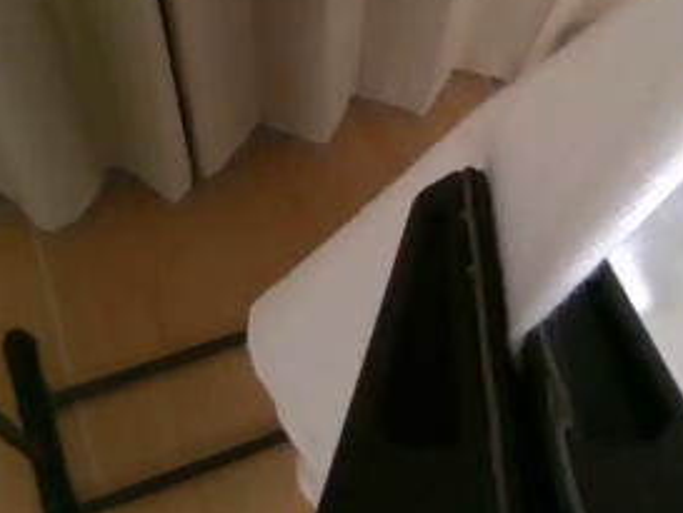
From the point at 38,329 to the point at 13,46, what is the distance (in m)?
0.47

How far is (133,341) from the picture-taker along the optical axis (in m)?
1.27

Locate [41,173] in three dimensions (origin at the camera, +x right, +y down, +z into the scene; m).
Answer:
(-0.416, -0.117, 1.181)

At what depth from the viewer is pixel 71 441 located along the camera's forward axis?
1.21m

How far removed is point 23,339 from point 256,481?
0.41 meters

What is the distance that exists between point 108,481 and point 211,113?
546 mm

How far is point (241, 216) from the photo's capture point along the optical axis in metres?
1.37

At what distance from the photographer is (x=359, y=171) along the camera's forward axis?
1.42 meters

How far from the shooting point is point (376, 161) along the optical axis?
4.682 ft

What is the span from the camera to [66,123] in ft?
3.77

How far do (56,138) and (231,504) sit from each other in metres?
0.57

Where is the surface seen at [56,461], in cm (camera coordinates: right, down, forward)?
(-39.2, 28.4, 118.1)

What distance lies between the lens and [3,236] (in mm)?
1334

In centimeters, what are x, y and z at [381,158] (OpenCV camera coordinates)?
(7.3, -17.4, 143.0)

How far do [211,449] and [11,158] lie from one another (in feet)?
1.60

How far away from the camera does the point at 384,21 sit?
4.050 ft

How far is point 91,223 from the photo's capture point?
4.434 ft

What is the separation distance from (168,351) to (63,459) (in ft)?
0.67
